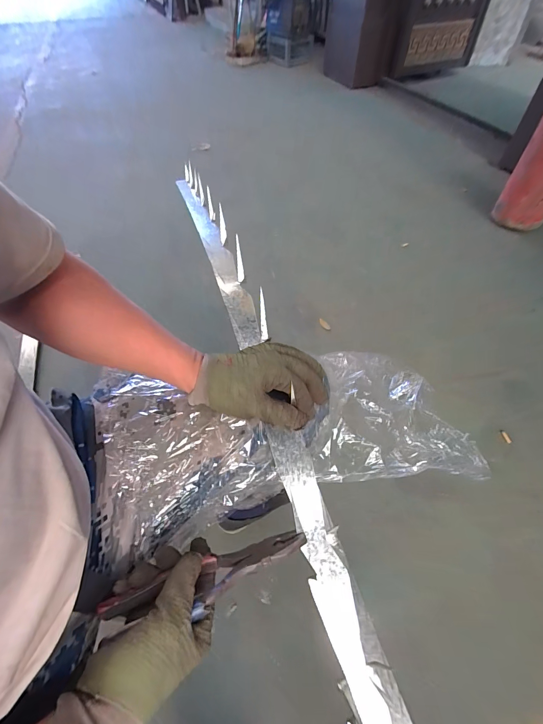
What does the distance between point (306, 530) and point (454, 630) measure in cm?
57.5

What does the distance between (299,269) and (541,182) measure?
1020 mm

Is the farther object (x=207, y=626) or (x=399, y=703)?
(x=399, y=703)

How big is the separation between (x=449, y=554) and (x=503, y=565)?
0.114m

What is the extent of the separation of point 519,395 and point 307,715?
38.37 inches

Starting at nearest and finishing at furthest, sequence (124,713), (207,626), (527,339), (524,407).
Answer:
(124,713)
(207,626)
(524,407)
(527,339)

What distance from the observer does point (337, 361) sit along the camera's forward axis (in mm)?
524

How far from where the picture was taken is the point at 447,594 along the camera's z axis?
2.334ft

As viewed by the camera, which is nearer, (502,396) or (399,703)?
(399,703)

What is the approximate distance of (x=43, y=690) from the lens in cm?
29.7

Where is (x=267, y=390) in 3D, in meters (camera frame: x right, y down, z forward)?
(-0.005, 0.034, 0.389)

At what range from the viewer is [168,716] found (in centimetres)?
59.1

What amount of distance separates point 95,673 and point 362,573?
2.043ft

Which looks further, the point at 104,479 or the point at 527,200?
the point at 527,200

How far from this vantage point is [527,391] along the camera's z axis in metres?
1.022

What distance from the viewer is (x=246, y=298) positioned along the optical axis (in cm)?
53.1

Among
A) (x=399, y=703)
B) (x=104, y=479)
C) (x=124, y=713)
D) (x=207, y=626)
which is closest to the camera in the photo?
(x=124, y=713)

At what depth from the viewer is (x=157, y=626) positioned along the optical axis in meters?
0.279

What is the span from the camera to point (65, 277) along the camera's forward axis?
0.319 meters

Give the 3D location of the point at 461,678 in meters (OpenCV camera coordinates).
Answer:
(0.361, 0.603, 0.621)

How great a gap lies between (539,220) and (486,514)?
1329 millimetres

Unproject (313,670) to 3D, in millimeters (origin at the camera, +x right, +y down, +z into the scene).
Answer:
(80, 587, 622)

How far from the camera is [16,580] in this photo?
221 mm
